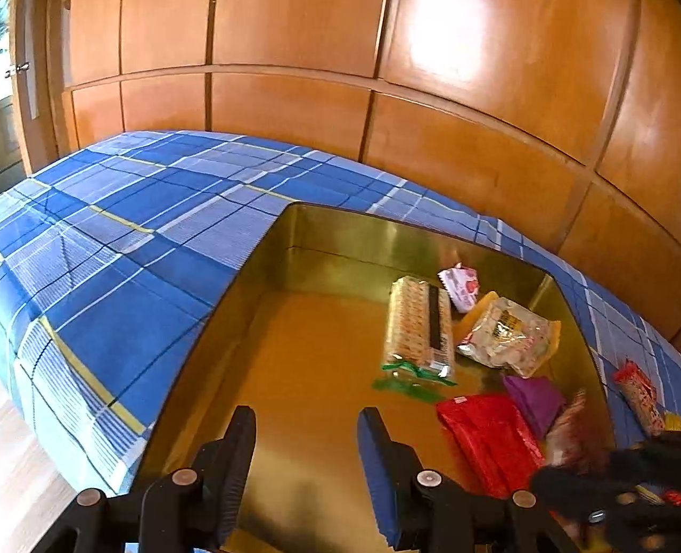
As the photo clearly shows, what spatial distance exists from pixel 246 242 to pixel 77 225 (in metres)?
0.241

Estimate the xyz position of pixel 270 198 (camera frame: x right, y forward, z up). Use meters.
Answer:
(-0.088, 0.413, 0.104)

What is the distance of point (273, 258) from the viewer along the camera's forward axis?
27.9cm

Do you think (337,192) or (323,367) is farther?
(337,192)

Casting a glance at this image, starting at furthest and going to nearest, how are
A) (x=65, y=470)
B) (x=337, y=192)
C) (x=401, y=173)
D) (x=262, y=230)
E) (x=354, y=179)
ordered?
(x=401, y=173), (x=354, y=179), (x=337, y=192), (x=262, y=230), (x=65, y=470)

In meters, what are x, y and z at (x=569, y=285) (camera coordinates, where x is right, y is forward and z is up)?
(0.344, 0.403, 0.002)

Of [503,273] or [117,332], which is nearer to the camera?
[117,332]

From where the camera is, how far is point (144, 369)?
190mm

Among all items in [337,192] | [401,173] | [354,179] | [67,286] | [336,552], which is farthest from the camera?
[401,173]

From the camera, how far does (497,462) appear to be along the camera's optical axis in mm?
166

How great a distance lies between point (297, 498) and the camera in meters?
0.150

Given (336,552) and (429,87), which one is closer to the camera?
(336,552)

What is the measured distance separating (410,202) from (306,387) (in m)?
0.345

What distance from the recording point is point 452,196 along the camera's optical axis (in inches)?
21.90

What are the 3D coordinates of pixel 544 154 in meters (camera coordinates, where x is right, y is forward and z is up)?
(0.341, 0.442, 0.216)

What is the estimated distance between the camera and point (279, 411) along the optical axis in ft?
0.628

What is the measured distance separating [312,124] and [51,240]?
494 mm

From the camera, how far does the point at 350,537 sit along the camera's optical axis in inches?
5.37

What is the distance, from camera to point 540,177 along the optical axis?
46.5cm

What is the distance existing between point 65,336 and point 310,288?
0.715 ft

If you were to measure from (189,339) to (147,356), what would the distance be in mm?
35

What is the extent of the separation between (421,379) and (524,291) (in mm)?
178

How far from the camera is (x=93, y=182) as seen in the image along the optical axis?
1.398 feet
